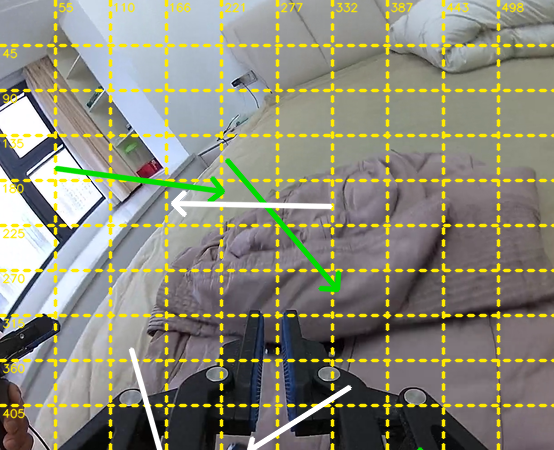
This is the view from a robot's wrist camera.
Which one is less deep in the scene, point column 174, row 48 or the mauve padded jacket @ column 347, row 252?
That's the mauve padded jacket @ column 347, row 252.
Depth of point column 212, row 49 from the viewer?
The camera is 199.4 cm from point column 212, row 49.
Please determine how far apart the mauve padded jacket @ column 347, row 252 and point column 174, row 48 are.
Approximately 256.5 cm.
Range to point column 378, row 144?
About 58.7 cm from the camera.
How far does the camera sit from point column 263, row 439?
Point column 263, row 439 sits about 19.5 cm away.
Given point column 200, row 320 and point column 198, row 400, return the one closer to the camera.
Point column 198, row 400 is closer.
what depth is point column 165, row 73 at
Roughly 211.0 cm.
